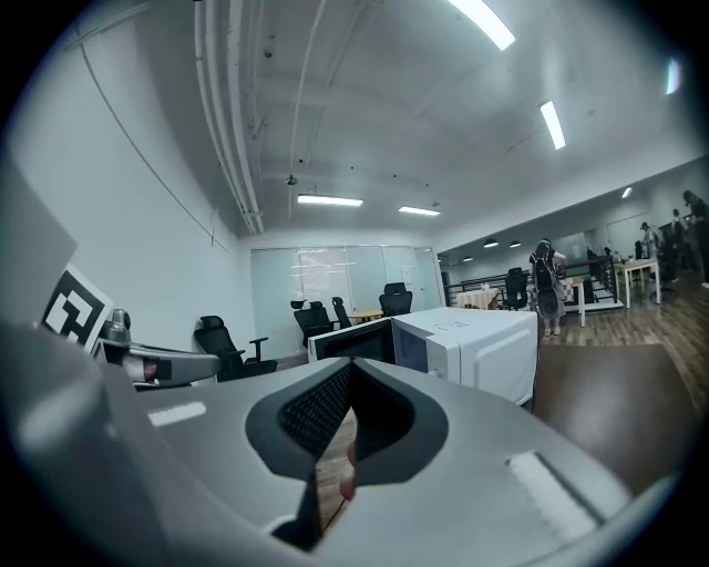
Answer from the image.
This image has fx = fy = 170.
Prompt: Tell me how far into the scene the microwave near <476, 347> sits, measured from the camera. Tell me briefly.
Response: Somewhere near 26 centimeters.

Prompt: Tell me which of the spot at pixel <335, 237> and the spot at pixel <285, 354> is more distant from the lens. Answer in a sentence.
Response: My answer is the spot at pixel <335, 237>.

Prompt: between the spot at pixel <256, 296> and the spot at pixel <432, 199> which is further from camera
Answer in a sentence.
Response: The spot at pixel <432, 199> lies farther out.

